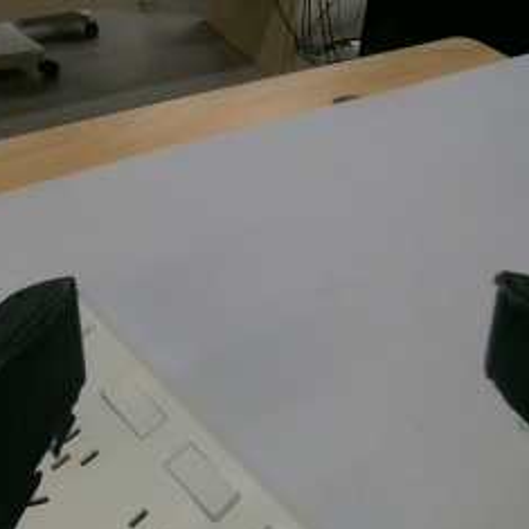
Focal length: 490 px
Input: is the small white button near x=205, y=482 thinner than 3.1 centimetres across
(Y/N)
Output: Y
Input: I'm curious how long the small white button near x=205, y=482 is.
Output: 2.9 centimetres
Input: depth from camera for the small white button near x=205, y=482
Output: 18.9 centimetres
